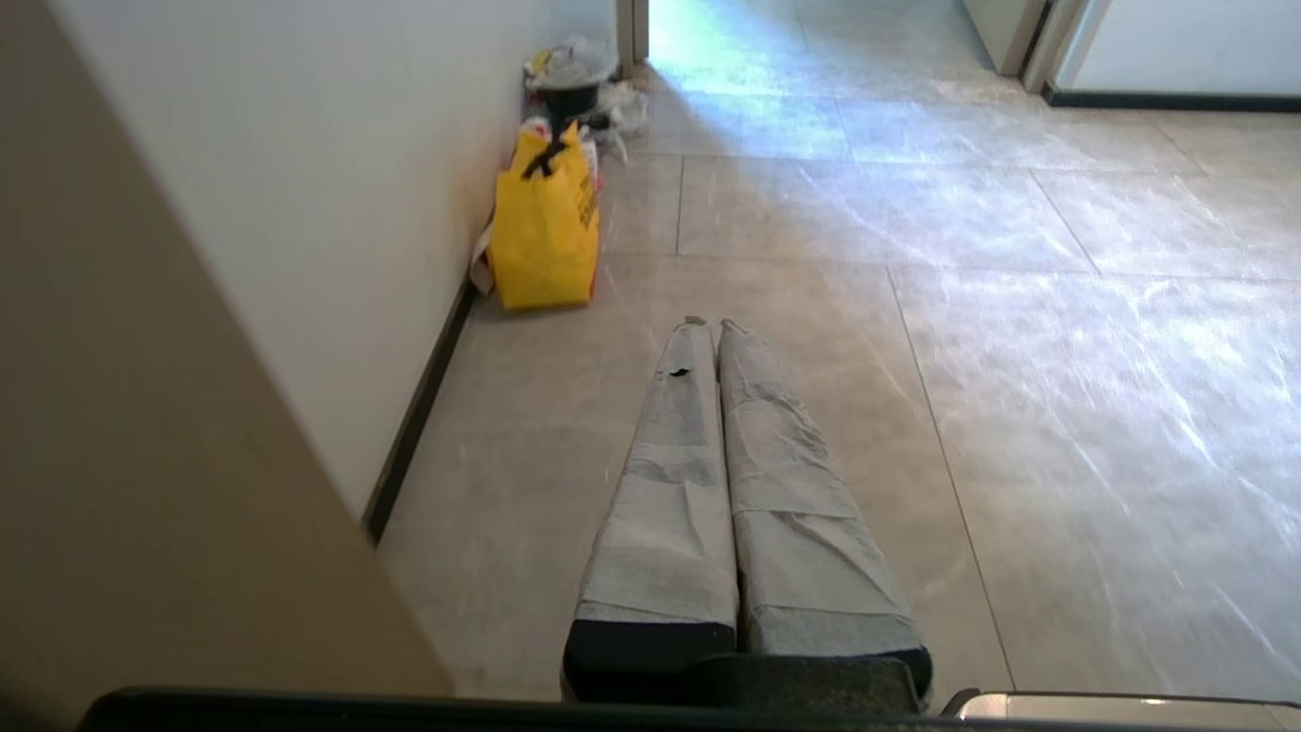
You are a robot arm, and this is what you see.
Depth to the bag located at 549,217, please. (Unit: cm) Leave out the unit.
105.2

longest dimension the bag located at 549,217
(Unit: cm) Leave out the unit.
30.5

